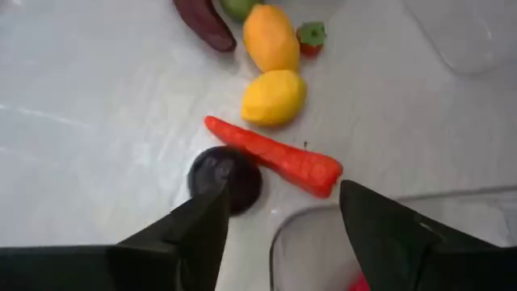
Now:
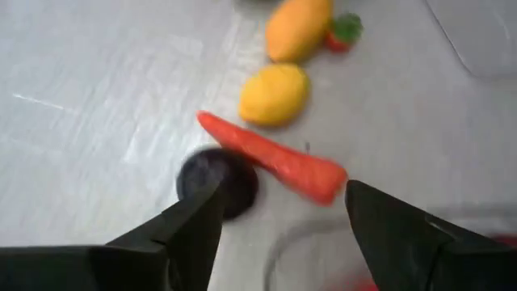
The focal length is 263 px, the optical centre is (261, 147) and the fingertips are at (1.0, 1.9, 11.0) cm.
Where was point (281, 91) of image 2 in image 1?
[279, 94]
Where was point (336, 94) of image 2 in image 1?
[328, 95]
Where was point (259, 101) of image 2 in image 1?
[260, 104]
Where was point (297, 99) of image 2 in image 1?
[294, 101]
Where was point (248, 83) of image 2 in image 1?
[248, 88]
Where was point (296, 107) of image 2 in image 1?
[293, 109]
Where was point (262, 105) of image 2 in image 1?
[263, 108]
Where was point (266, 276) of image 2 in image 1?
[270, 264]
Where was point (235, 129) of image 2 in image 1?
[238, 131]
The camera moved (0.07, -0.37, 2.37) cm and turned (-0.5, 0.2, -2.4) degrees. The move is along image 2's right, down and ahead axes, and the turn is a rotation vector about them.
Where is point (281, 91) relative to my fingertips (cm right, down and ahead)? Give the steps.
Match in image 1: (279, 94)
Lens distortion: small
With the camera's turn undone = (279, 94) rotated by (0.5, -0.2, 2.4) degrees = (280, 92)
Shift in x = 280 − 281 = -1 px, too small to triangulate
Depth ≈ 23.1 cm
Right of the camera = (x − centre x) × depth ÷ focal length = (281 − 261) × 23.1 ÷ 263 = 1.8 cm
Down from the camera = (y − centre y) × depth ÷ focal length = (91 − 147) × 23.1 ÷ 263 = -4.9 cm
Offset = (right, down, depth) − fingertips = (1.8, -4.9, 23.1) − (1.0, 1.9, 11.0) = (0.8, -6.8, 12.1) cm
If I closed now, would that point be between the fingertips? no
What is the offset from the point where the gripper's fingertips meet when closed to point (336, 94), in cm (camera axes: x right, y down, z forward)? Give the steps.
Match in image 1: (328, 95)
Lens distortion: small
With the camera's turn undone = (328, 95) rotated by (0.5, -0.2, 2.4) degrees = (329, 95)
Shift in x = 329 − 336 = -7 px, too small to triangulate
Depth ≈ 27.6 cm
Right of the camera = (x − centre x) × depth ÷ focal length = (336 − 261) × 27.6 ÷ 263 = 7.9 cm
Down from the camera = (y − centre y) × depth ÷ focal length = (94 − 147) × 27.6 ÷ 263 = -5.6 cm
Offset = (right, down, depth) − fingertips = (7.9, -5.6, 27.6) − (1.0, 1.9, 11.0) = (6.9, -7.5, 16.6) cm
If I closed now, would that point be between the fingertips? no
